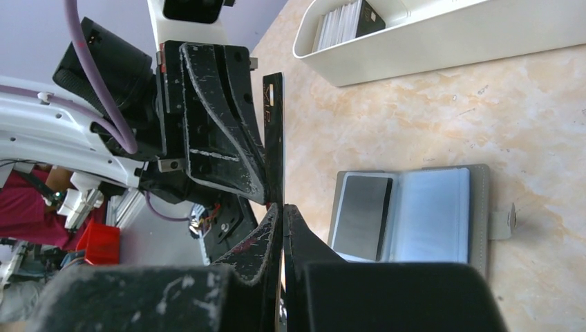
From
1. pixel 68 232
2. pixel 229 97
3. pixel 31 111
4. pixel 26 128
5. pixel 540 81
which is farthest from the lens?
pixel 68 232

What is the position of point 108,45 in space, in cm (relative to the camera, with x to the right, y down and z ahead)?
(-15.3, -10.0, 24.4)

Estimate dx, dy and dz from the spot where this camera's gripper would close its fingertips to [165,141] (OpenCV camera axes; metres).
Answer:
(-0.094, -0.041, 0.079)

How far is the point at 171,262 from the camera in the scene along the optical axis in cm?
59.4

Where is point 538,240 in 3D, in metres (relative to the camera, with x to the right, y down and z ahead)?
(0.181, 0.053, 0.217)

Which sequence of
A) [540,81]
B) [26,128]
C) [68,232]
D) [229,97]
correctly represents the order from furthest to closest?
1. [68,232]
2. [26,128]
3. [540,81]
4. [229,97]

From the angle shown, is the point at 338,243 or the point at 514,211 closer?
the point at 514,211

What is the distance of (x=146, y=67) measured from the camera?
265 millimetres

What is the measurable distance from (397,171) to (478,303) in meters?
0.30

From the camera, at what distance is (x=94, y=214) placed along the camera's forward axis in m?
1.26

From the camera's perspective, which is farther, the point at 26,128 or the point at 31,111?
the point at 26,128

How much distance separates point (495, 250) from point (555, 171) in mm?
74

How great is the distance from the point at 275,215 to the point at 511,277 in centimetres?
20.6

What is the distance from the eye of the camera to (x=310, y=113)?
1.497 ft

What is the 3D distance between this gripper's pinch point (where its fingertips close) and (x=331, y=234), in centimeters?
20.0

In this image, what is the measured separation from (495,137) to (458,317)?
0.29 m

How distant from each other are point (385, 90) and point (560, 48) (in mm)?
163

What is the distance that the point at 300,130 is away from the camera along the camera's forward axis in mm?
460

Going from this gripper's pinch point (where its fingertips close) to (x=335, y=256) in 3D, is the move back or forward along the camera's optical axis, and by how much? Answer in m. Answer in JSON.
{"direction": "back", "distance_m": 0.065}

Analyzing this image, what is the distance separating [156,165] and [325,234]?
0.876 ft

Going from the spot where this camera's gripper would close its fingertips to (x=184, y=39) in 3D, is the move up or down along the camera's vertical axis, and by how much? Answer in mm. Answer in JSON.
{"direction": "up", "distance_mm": 115}

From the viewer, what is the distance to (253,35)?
701 mm

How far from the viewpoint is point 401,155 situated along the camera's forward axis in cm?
32.2

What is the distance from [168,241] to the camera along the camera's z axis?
637 millimetres

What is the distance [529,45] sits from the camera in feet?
0.83

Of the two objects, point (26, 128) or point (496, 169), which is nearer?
point (496, 169)

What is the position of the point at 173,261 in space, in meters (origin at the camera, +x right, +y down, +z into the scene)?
(-0.237, 0.186, 0.590)
